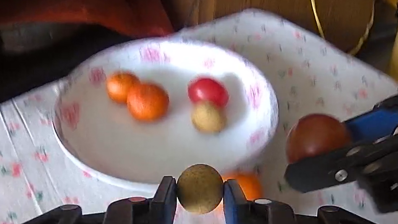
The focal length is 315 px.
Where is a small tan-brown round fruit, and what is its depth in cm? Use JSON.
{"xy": [200, 188], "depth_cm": 13.8}
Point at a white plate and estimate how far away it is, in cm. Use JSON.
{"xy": [97, 144], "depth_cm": 22.9}
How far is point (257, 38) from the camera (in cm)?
38.3
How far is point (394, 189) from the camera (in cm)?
9.7
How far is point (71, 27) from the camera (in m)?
0.37
